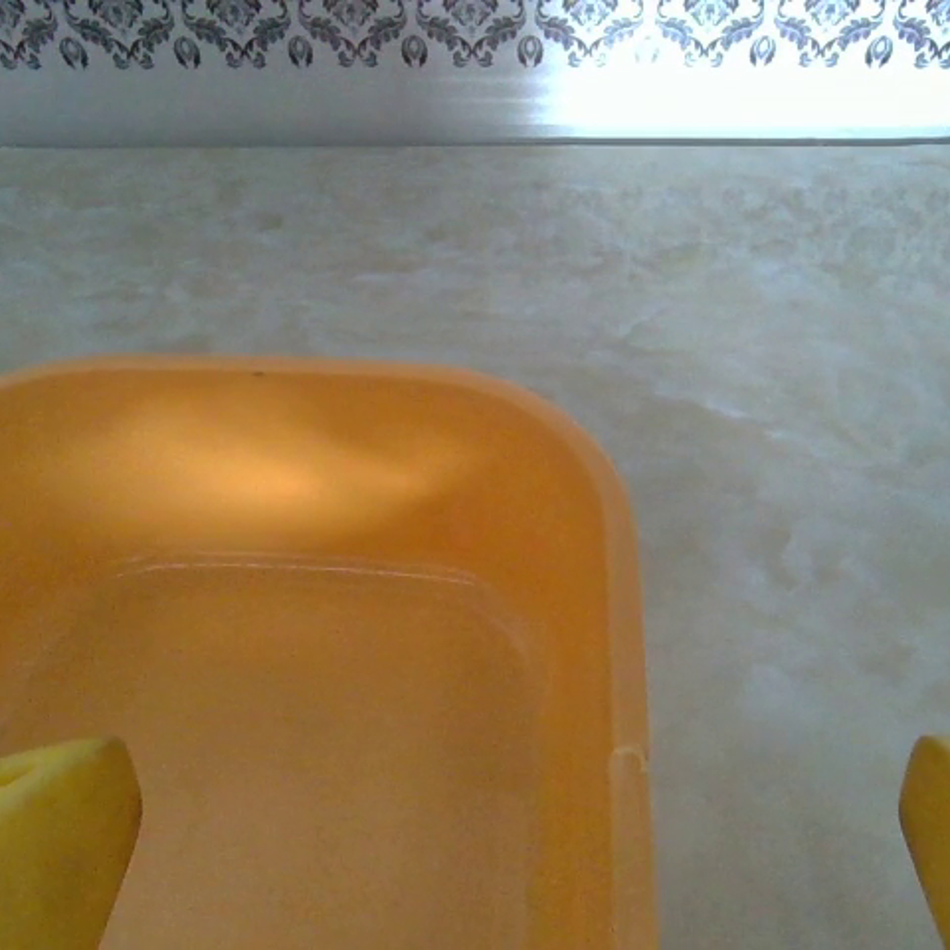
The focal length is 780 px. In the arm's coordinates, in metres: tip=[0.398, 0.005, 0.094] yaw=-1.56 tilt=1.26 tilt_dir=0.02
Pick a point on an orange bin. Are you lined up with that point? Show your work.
Orange bin: at (335, 584)
Spot straight below the gripper: below the picture
Error right in the picture ~ -0.052 m
Error up in the picture ~ 0.090 m
Picture right, in the arm's axes = (cos(yaw), sin(yaw)) = (cos(-1.56), sin(-1.56)) = (0.011, -1.000)
Picture up, in the arm's axes = (-sin(yaw), cos(yaw)) = (1.000, 0.011)
Move = error right * picture right + error up * picture up = -0.052 * (0.011, -1.000) + 0.090 * (1.000, 0.011) = (0.089, 0.053) m
Goal = tip + move = (0.398, 0.005) + (0.089, 0.053) = (0.487, 0.058) m
Length of the move = sqrt(0.089**2 + 0.053**2) = 0.104 m
Lined up (within 0.02 m)? 0.104 >= 0.02, so no
